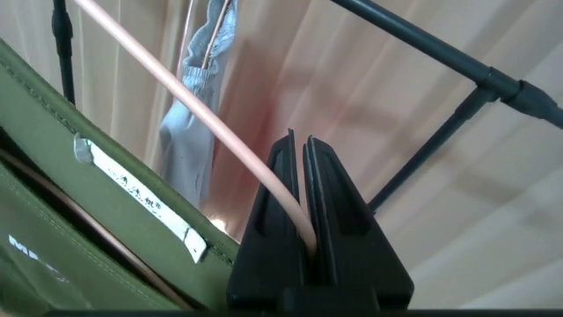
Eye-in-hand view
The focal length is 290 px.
Query: For this image, determine the depth of the point at (454,187). A rough figure will do.
Result: ~0.69 meters.
Query: For my depth test, please say which of the point at (400,67) and the point at (24,25) is the farther object.
Result: The point at (24,25).
Query: For this image, determine the depth of the point at (147,129). A rough figure will do.
Result: ~1.05 meters.
Query: Length of the straight line joining the point at (454,187) and the point at (147,129)? A rough figure will do.
Result: ~1.00 meters.
Query: Which lies at the greater depth: the point at (431,89) or the point at (305,129)?
Result: The point at (305,129).
Query: Estimate depth: the point at (135,89). A rough figure will do.
Result: ~0.92 meters.
Query: Find the real distance, not the image one, between the point at (400,67) and the point at (135,89). A rough figure will do.
Result: ~0.80 meters.
Query: Tell me the distance between the point at (431,89) and the point at (305,129). A rough figure will do.
Result: ~0.29 meters.
